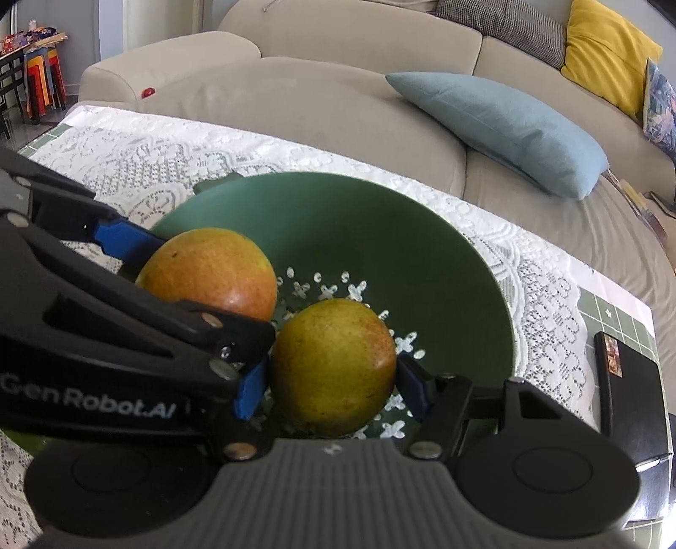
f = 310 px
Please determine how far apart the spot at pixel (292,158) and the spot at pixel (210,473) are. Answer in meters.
0.381 meters
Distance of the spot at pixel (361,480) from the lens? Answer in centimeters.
4.6 centimeters
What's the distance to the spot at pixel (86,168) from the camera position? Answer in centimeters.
31.9 centimeters
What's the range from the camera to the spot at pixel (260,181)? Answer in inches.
7.5 inches
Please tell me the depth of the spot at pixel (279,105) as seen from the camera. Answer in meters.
0.498 meters
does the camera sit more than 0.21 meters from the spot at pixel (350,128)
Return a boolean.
true
